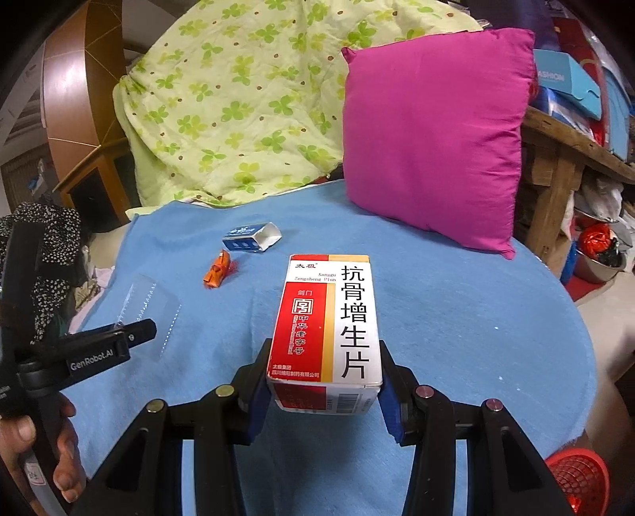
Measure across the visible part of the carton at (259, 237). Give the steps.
Actual span ≈ 11.2 cm
Endpoints: (222, 243), (281, 234)
Span in pixels = √((281 − 222)² + (243 − 234)²) = 60 px
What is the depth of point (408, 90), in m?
0.26
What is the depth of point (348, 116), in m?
0.39
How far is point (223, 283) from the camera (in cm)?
38.5
